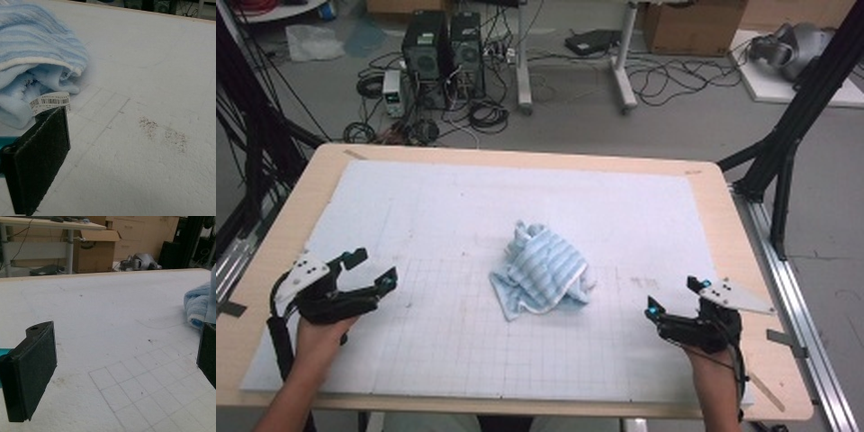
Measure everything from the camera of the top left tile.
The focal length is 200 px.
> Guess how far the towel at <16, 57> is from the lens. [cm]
19.0 centimetres.
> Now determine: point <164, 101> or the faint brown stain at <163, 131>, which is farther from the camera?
Point <164, 101>.
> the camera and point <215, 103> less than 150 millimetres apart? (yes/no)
No.
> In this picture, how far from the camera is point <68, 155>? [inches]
6.9 inches.
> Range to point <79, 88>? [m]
0.242 metres.
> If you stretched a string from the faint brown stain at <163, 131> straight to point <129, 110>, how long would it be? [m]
0.045 metres.
